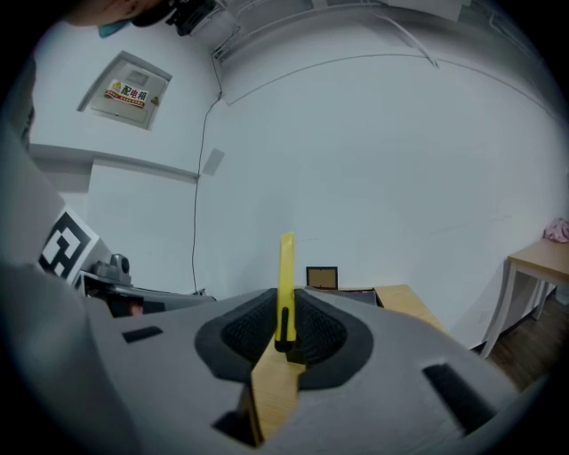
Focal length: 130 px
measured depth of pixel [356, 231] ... 53.9 cm.
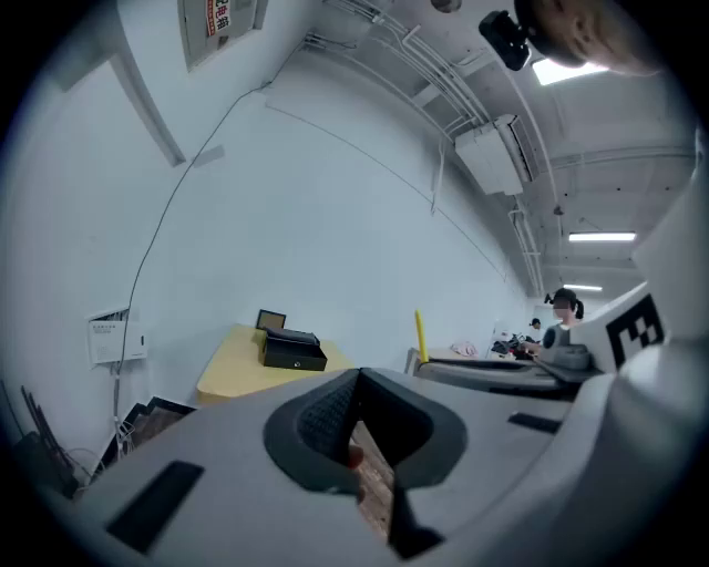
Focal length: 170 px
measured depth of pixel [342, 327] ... 108.6 cm.
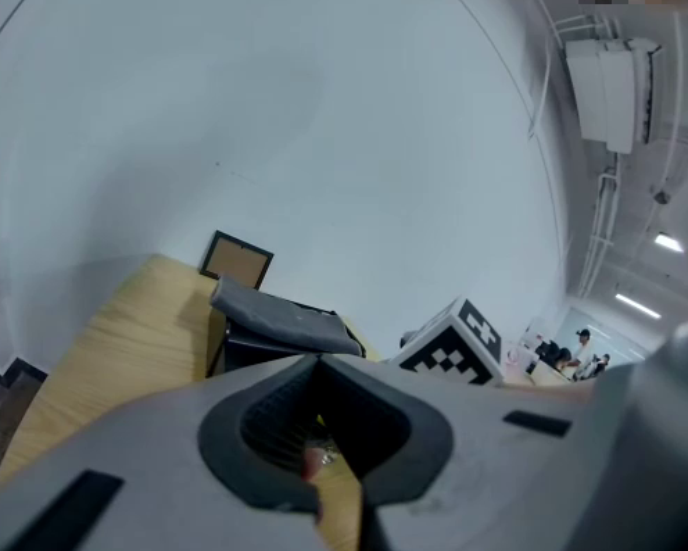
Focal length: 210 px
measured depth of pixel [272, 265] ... 49.4 cm.
